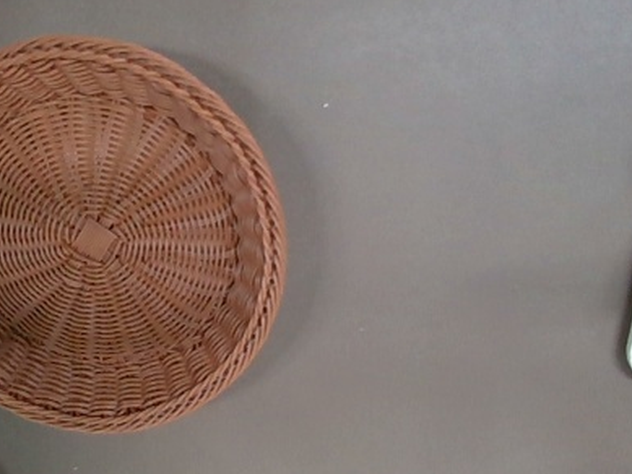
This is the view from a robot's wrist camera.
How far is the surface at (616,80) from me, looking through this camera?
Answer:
About 19.2 inches
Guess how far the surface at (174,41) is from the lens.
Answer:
About 18.1 inches
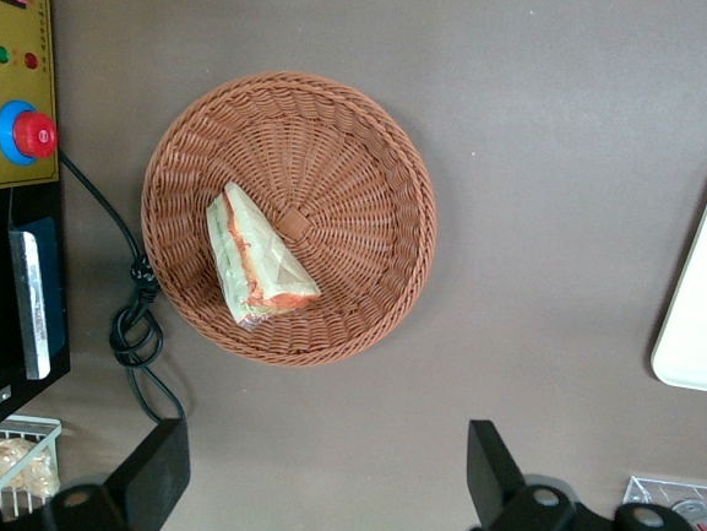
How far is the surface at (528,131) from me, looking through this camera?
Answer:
About 19.0 inches
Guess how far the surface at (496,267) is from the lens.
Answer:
About 20.6 inches
